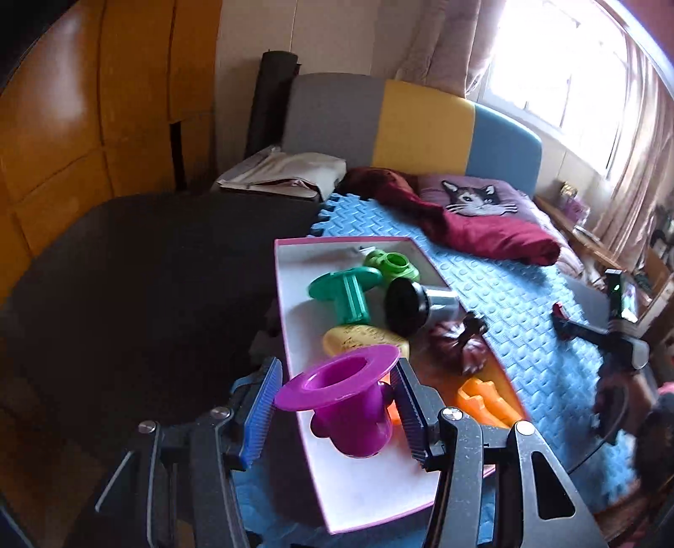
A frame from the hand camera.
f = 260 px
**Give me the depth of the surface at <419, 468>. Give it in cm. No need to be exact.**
16 cm

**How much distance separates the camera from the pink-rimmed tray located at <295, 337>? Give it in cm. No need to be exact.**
24 cm

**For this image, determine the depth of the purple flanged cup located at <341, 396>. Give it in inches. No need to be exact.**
3 in

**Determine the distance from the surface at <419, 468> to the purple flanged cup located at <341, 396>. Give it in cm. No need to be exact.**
14 cm

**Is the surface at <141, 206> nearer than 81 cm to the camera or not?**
Yes

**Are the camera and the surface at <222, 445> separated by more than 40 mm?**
Yes

